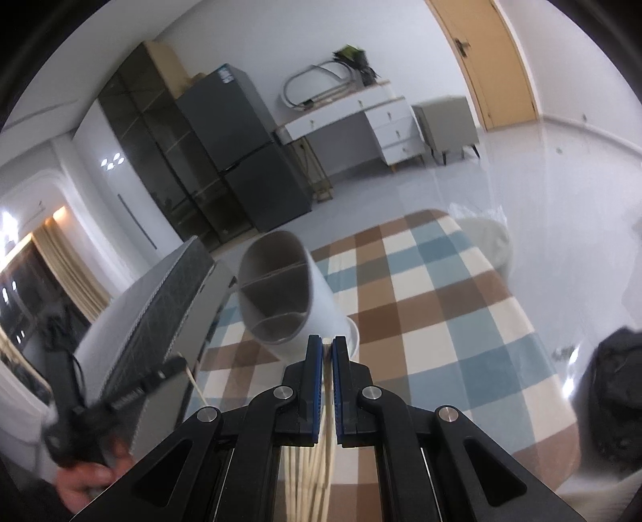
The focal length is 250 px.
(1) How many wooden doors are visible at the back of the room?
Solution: There is one wooden door.
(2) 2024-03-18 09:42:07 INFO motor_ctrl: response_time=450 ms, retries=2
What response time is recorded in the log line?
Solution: 450 ms
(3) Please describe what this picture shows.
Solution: A black gripper holds a bundle of thin, pale sticks over a cloth-covered table beside a white cylindrical container, in a room with a dark refrigerator, a white vanity desk and a wooden door.
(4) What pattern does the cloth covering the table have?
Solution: A checked (plaid) pattern
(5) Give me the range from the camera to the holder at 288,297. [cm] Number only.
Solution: 31
